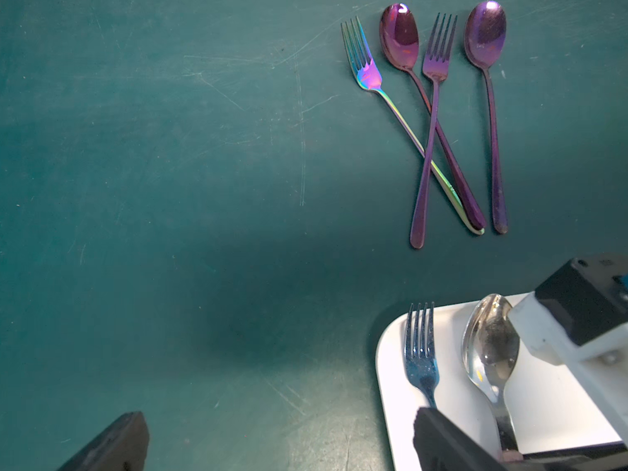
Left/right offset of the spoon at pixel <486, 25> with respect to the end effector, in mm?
187 mm right.

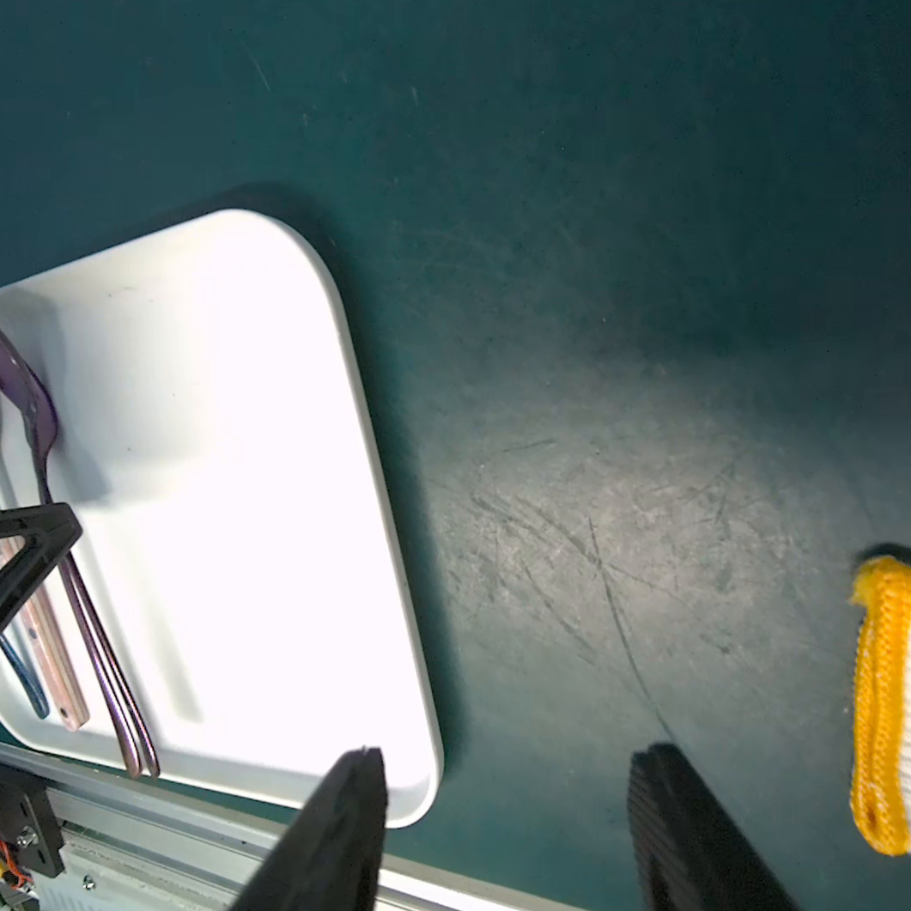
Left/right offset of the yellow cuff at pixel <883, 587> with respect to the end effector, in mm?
92 mm right.

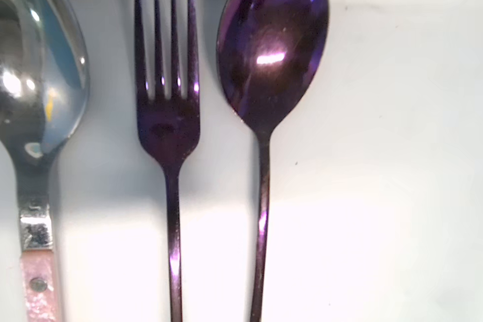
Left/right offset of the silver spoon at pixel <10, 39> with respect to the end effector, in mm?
62 mm left.

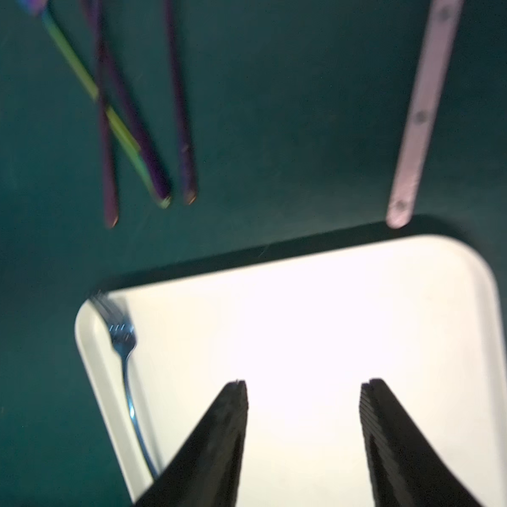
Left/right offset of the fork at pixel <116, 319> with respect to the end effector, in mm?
152 mm left.

